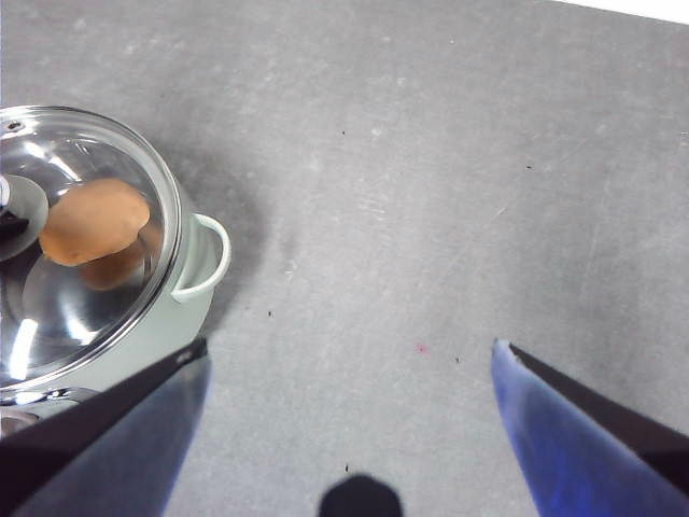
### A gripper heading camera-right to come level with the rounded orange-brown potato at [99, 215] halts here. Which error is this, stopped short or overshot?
Overshot

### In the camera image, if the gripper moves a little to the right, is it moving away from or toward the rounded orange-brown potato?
Away from

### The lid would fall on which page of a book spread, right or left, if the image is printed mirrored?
Right

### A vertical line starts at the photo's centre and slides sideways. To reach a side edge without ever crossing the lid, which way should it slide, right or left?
Right

